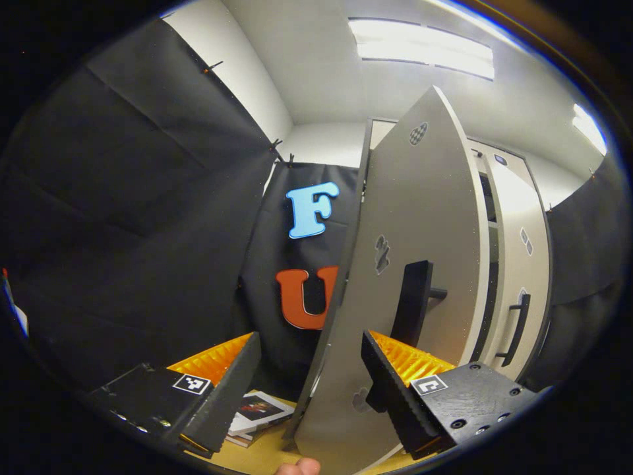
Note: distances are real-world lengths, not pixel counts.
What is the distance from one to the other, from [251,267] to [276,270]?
7.8 cm

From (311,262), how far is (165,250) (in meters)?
0.380

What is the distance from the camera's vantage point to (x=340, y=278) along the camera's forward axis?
0.188 meters

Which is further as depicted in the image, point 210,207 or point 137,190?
point 210,207

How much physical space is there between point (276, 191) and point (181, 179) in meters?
0.299

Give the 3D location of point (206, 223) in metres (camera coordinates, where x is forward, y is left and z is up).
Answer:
(0.504, 0.292, 0.042)

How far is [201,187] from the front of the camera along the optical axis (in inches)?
19.63

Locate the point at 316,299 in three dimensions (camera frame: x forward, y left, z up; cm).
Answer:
(51.0, -0.1, -17.8)

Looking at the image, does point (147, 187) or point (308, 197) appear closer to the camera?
point (147, 187)

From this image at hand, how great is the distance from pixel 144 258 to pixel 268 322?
371mm

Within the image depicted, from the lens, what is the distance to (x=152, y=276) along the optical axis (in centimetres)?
38.7

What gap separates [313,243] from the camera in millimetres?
565

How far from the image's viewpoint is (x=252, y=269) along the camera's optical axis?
22.45 inches

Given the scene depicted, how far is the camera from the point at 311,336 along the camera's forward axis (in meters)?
0.487

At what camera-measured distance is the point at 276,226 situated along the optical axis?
601 mm

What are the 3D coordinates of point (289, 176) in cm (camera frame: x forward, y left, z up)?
(68.7, 9.0, 23.6)

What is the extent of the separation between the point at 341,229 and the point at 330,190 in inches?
5.61

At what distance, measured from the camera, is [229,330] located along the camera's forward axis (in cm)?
53.9

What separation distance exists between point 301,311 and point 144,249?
432mm

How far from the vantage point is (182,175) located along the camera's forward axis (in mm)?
464

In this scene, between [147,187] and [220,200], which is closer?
[147,187]
